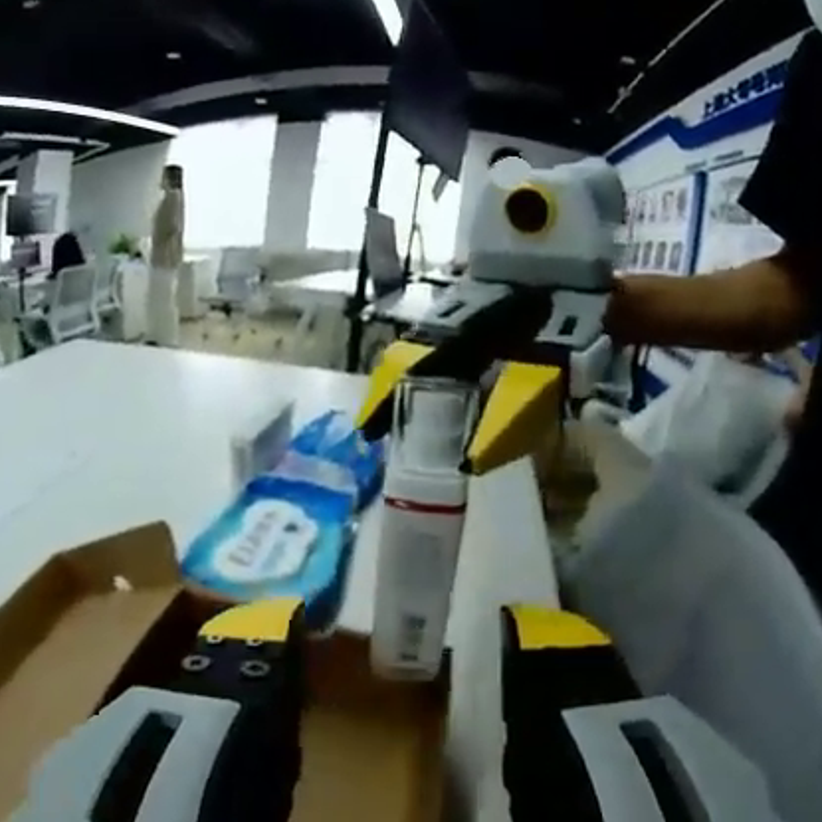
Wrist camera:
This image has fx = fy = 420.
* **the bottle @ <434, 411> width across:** 2.7 centimetres
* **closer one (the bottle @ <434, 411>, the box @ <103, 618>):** the bottle
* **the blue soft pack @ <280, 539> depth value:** 33.0 centimetres
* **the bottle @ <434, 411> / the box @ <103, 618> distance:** 24.6 centimetres
